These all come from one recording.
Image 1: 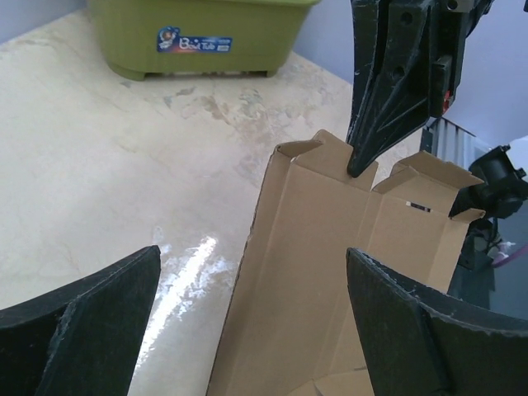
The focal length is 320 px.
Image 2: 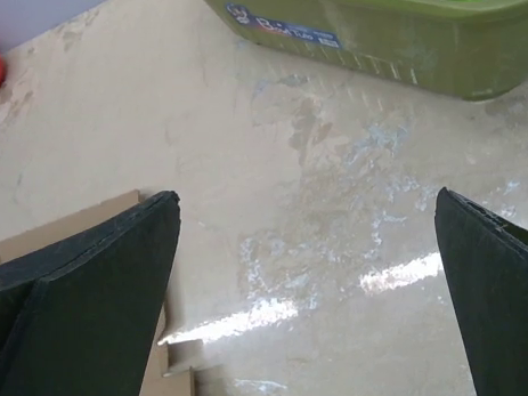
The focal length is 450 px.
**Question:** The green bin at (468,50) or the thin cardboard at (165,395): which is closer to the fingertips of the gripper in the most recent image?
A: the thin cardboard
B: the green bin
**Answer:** B

